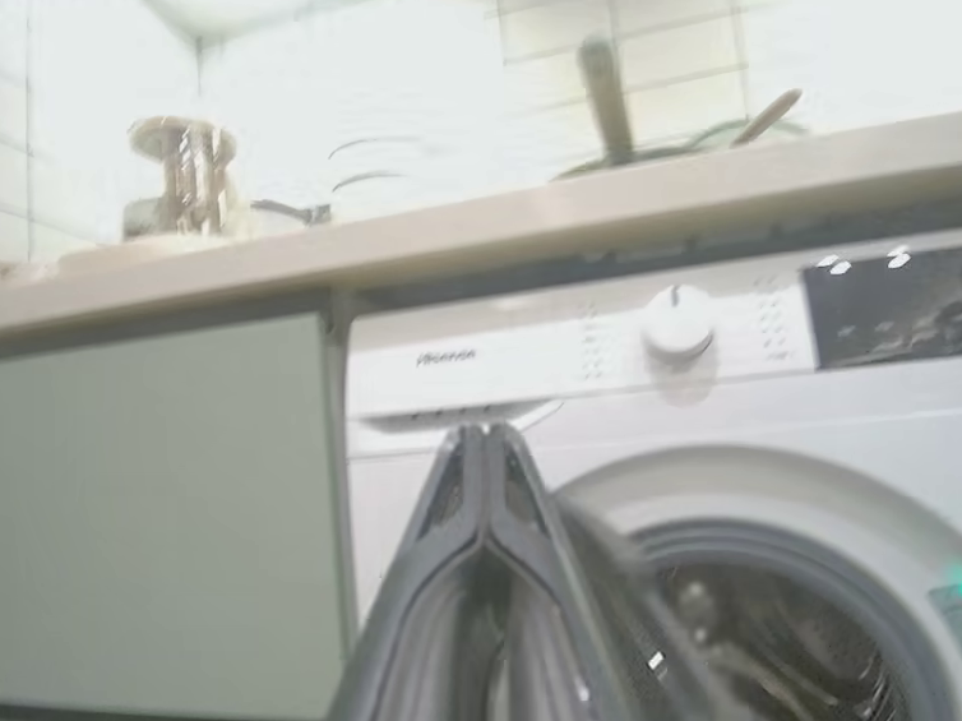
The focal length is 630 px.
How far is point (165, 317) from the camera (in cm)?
59.0
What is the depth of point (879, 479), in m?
0.44
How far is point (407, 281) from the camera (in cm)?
54.5
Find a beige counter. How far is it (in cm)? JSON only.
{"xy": [581, 206], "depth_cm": 47.1}
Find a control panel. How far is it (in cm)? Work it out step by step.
Position in the image: (912, 309)
Opposite edges: (915, 252), (927, 358)
Span in pixels = √((927 - 915)² + (358 - 252)²) = 107 px
True span ≈ 7.5 cm
Depth = focal length × true span / span in pixels = 630 × 7.5 / 107 = 44.2 cm
